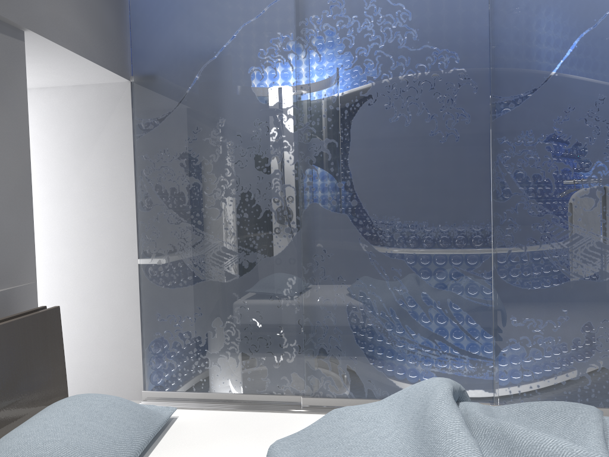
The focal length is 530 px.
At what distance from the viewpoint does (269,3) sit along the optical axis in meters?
3.07

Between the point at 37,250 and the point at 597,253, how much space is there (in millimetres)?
3336

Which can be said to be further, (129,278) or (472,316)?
(129,278)

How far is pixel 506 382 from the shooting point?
115 inches

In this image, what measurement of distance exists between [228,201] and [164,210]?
0.41m

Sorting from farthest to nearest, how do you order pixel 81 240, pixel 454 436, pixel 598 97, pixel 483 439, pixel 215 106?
pixel 81 240
pixel 215 106
pixel 598 97
pixel 483 439
pixel 454 436

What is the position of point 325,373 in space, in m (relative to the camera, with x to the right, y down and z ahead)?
(0.12, 0.85, 3.10)

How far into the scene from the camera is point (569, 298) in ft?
9.32

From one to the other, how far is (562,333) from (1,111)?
2923 millimetres

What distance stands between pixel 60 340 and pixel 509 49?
8.58ft

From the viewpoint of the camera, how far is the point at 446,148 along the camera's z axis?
293cm

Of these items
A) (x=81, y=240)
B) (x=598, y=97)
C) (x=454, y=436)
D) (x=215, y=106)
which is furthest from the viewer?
(x=81, y=240)

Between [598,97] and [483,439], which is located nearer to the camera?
[483,439]

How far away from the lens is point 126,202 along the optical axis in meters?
3.29

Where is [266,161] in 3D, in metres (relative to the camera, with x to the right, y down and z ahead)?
(-0.22, -0.40, 3.12)

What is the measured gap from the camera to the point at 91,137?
3.31 m

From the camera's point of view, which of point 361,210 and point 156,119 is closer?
point 361,210

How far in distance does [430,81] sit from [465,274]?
3.58 ft

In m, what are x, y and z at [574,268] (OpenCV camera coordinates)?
(1.45, 0.22, 2.83)

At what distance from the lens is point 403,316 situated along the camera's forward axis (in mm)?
3010

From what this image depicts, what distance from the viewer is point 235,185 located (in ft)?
10.3

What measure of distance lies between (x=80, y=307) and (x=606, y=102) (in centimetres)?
329

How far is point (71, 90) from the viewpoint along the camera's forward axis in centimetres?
332
